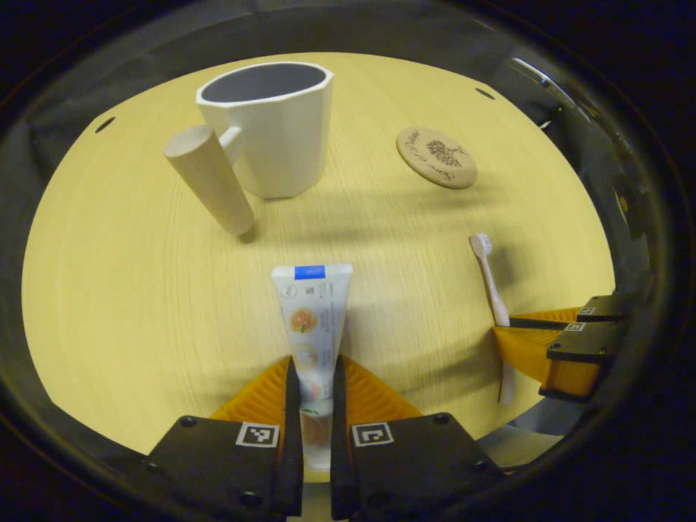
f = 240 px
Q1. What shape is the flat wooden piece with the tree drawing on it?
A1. It is a flat, round disc.

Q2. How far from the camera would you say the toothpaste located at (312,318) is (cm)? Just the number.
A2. 11.1

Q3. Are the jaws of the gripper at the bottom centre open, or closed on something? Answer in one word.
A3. Closed

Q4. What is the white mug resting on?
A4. A light wooden table

